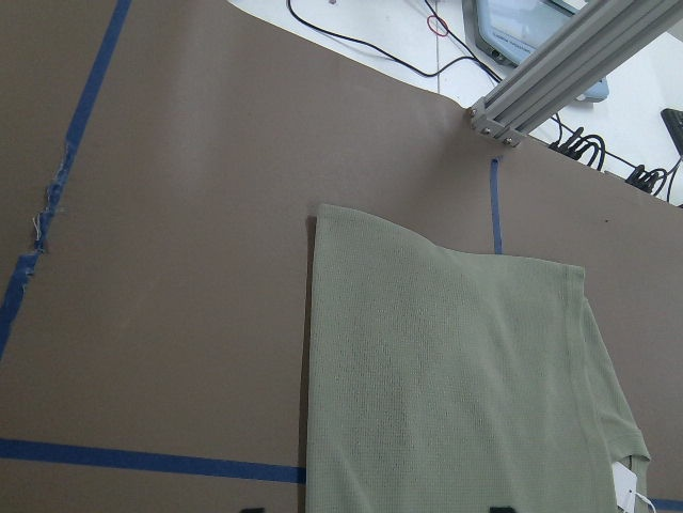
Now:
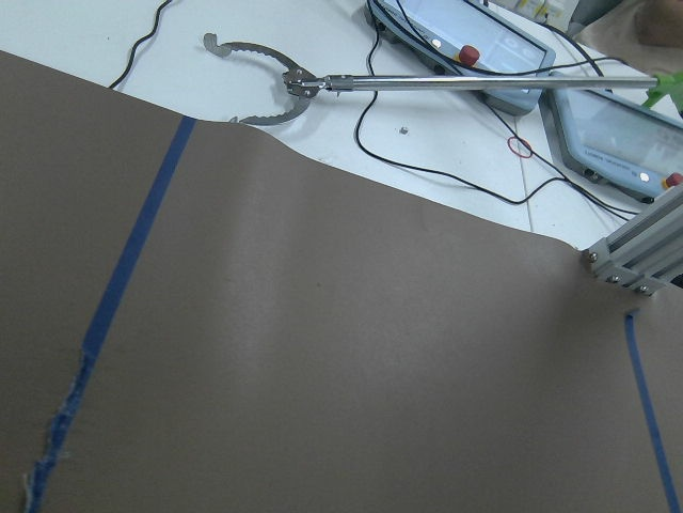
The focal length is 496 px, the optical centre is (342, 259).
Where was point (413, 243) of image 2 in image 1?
[328, 89]
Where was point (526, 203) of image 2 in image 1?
[437, 77]
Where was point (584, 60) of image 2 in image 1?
out of view
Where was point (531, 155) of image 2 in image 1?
[447, 34]
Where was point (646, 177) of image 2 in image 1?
hidden
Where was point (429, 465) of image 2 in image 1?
[328, 242]
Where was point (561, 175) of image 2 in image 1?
[471, 55]
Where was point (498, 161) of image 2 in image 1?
[417, 37]
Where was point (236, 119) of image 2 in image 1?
out of view
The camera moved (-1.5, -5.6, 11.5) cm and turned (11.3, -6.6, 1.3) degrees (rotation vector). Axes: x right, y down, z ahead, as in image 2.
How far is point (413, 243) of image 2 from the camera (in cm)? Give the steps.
Same point in image 1: (328, 89)
Lens distortion: small
Corrected for the turn = (328, 89) rotated by (-11.3, 6.6, -1.3) degrees = (382, 192)
Disparity in y = 192 - 243 = -51 px
Pixels from centre = 192 - 259 = -67 px
Depth = (focal length × move down - pixels from centre × move ahead) / disparity = (496 × (-5.6) - (-67) × 11.5) / (-51) = (-2777.6 - (-770.5)) / (-51) = -2007.1 / (-51) = 39.4 cm
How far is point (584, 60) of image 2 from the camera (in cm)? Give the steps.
Same point in image 1: out of view, so can't triangulate
Depth by eye ≈ 95.5 cm
